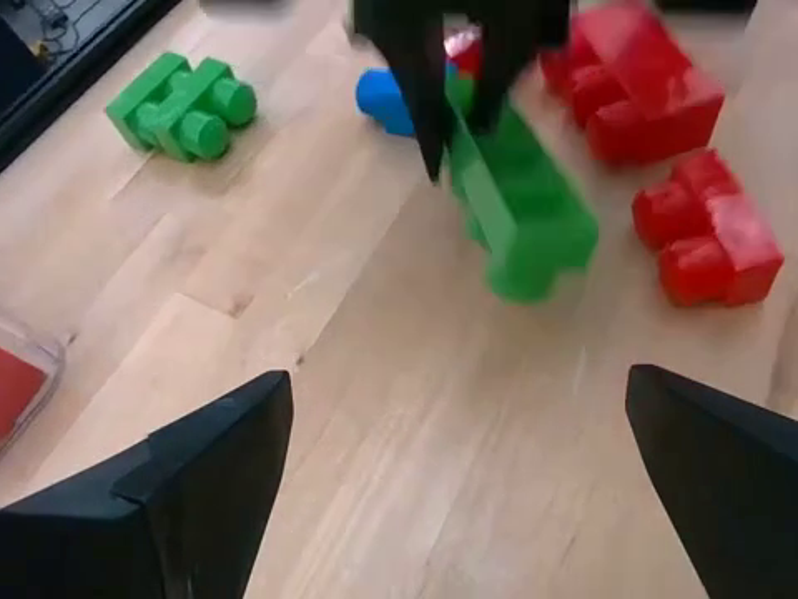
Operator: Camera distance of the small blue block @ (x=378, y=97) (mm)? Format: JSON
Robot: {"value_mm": 310}
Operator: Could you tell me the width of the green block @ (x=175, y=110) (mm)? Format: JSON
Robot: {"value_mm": 82}
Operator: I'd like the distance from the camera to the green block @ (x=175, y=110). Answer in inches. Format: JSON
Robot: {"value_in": 13.2}
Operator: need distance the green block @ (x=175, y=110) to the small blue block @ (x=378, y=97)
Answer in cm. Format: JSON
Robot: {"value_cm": 13.1}
